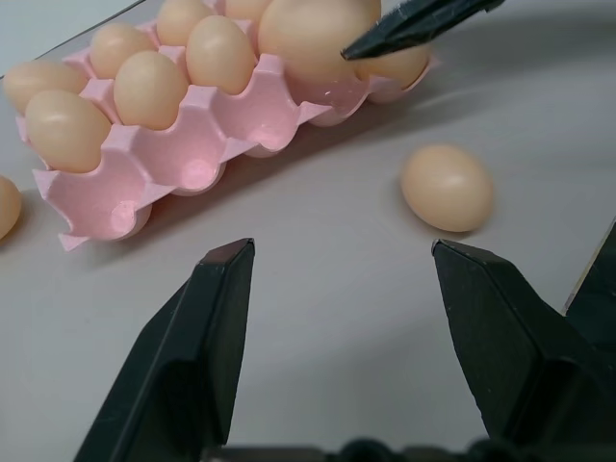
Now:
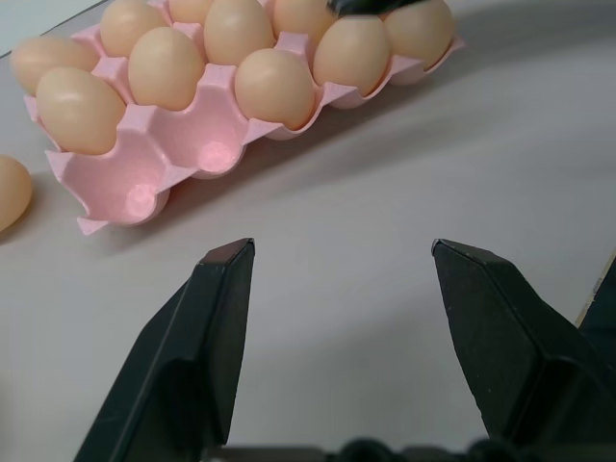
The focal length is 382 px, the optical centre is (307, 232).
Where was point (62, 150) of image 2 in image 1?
[49, 169]
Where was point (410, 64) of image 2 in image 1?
[387, 84]
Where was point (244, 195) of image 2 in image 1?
[225, 211]
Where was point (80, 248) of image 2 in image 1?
[65, 263]
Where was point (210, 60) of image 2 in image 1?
[193, 81]
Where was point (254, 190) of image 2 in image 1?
[235, 205]
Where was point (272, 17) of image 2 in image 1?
[256, 41]
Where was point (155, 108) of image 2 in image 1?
[138, 127]
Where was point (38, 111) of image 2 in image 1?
[27, 131]
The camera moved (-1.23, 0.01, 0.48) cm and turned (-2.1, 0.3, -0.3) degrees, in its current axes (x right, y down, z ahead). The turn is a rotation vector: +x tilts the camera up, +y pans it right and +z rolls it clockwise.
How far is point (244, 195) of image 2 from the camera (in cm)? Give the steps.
In image 1: (225, 211)
Lens distortion: small
With the camera's turn undone = (225, 211) rotated by (2.1, -0.3, 0.3) degrees = (223, 196)
Parallax in x = 223 − 244 = -21 px
Pixels from centre = 223 − 307 = -84 px
Depth = (focal length × move right − pixels from centre × move ahead) ÷ parallax = (382 × (-1.23) − (-84) × 0.48) ÷ (-21) = (-469.86 − (-40.32)) ÷ (-21) = -429.54 ÷ (-21) = 20.5 cm
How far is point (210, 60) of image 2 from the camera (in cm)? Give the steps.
In image 1: (193, 81)
Lens distortion: small
With the camera's turn undone = (193, 81) rotated by (2.1, -0.3, 0.3) degrees = (190, 64)
Parallax in x = 190 − 210 = -20 px
Pixels from centre = 190 − 307 = -117 px
Depth = (focal length × move right − pixels from centre × move ahead) ÷ parallax = (382 × (-1.23) − (-117) × 0.48) ÷ (-20) = (-469.86 − (-56.16)) ÷ (-20) = -413.7 ÷ (-20) = 20.7 cm
